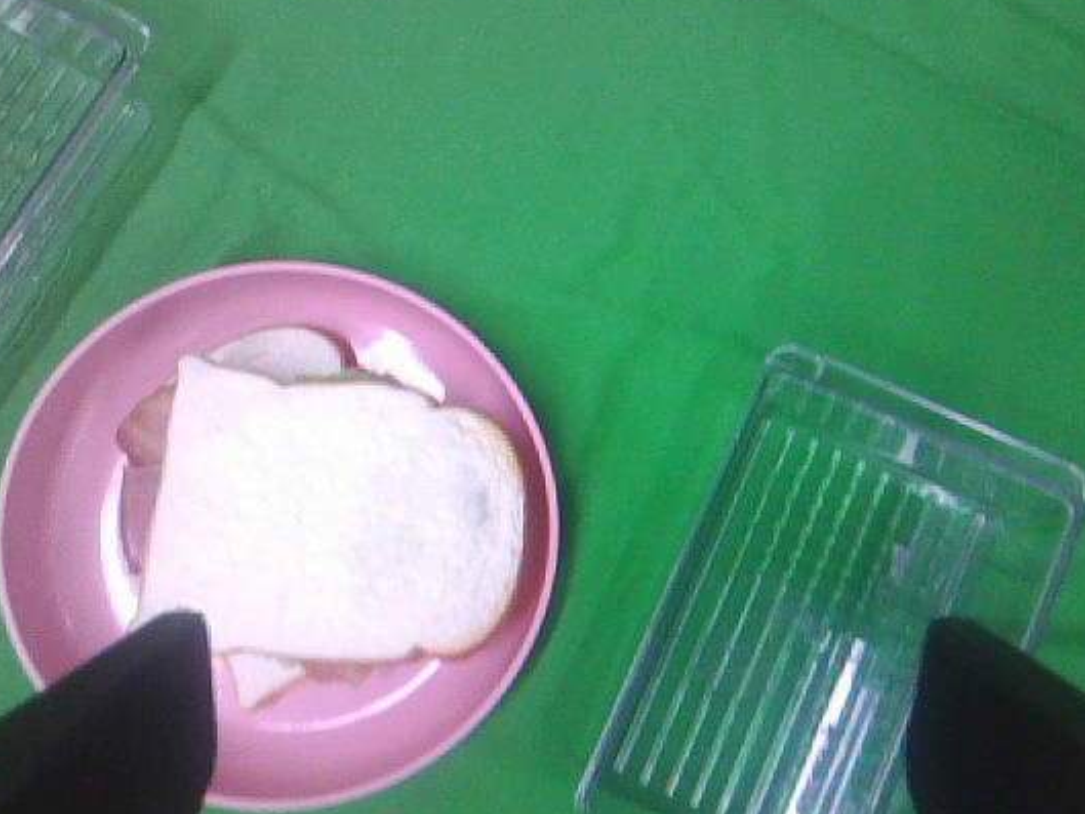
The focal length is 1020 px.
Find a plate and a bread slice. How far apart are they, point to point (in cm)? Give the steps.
Plate: at (329, 743), depth ≈ 39.4 cm
Bread slice: at (337, 521), depth ≈ 35.9 cm
Difference in the image plane ≈ 8.9 cm
Depth difference = 39.4 - 35.9 = 3.5 cm
Total distance = √(difference in the image plane² + depth difference²) = √(8.9² + 3.5²) = 9.6 cm
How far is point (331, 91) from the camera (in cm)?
43.0
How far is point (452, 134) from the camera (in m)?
0.429
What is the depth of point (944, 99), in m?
0.445
